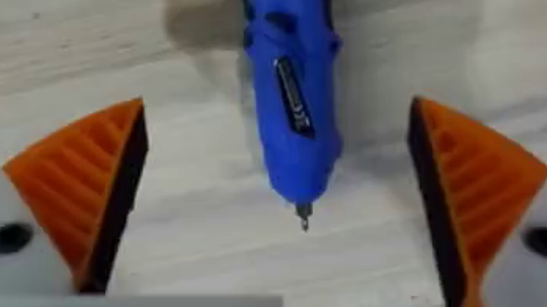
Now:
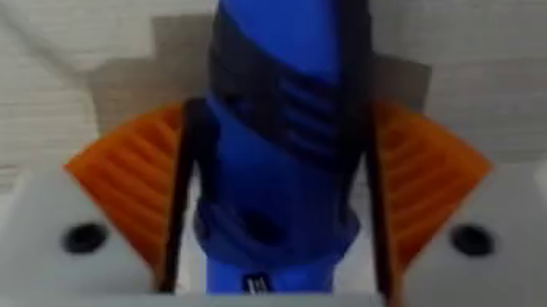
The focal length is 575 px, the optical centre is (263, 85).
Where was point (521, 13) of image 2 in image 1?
out of view
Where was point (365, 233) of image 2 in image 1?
[351, 71]
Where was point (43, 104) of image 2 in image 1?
out of view
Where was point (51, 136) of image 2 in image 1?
[147, 19]
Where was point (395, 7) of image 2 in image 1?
out of view
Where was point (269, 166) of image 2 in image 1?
out of view
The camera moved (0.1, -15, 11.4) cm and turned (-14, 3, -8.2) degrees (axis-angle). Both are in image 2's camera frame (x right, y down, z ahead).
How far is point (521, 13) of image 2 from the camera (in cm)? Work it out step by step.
Match in image 1: out of view, so can't triangulate
Estimated depth ≈ 18.1 cm
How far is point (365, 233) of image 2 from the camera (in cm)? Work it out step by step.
Match in image 1: (351, 71)
Lens distortion: small
With the camera's turn undone = (351, 71) rotated by (14, -3, 8.2) degrees = (334, -61)
Parallax in y = -61 − 233 = -294 px
Pixels from centre = -61 − 85 = -146 px
Depth = (focal length × move down − pixels from centre × move ahead) ÷ parallax = (575 × (-15) − (-146) × 11.4) ÷ (-294) = (-8625 − (-1664.4)) ÷ (-294) = -6960.6 ÷ (-294) = 23.7 cm
